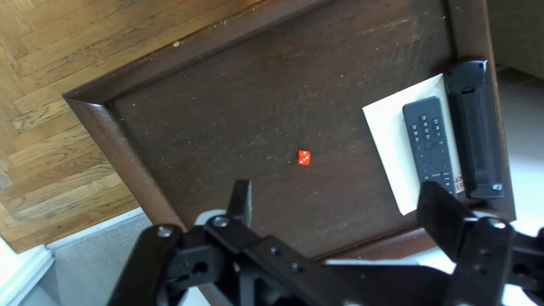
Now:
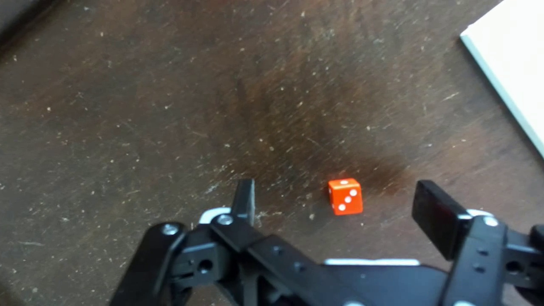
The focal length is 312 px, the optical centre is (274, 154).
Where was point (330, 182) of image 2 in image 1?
[299, 151]
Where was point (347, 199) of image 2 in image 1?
[304, 159]
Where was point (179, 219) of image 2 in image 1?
[236, 152]
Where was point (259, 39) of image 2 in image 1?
[286, 91]
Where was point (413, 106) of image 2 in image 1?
[338, 129]
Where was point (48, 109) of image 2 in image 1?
[194, 98]
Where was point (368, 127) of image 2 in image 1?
[319, 133]
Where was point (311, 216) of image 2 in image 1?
[288, 161]
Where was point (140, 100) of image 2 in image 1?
[232, 103]
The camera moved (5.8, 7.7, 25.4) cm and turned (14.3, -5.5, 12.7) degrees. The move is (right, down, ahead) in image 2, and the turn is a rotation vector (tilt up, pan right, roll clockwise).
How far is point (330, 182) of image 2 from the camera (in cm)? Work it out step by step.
In image 1: (299, 151)
Lens distortion: small
Without the rotation = (299, 151) rotated by (-14.3, 5.5, -12.7) degrees = (338, 221)
Shift in y = 221 − 182 = 39 px
Pixels from centre = 221 − 154 = 67 px
Depth = (focal length × move down − pixels from centre × move ahead) / shift = (312 × 7.7 − 67 × 25.4) / 39 = (2402.4 − 1701.8) / 39 = 700.6 / 39 = 18.0 cm
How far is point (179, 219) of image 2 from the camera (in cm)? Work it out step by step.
In image 1: (236, 152)
Lens distortion: small
Without the rotation = (236, 152) rotated by (-14.3, 5.5, -12.7) degrees = (275, 236)
Shift in x = 275 − 179 = 96 px
Pixels from centre = 275 − 274 = 1 px
Depth = (focal length × move right − pixels from centre × move ahead) / shift = (312 × 5.8 − 1 × 25.4) / 96 = (1809.6 − 25.4) / 96 = 1784.2 / 96 = 18.6 cm
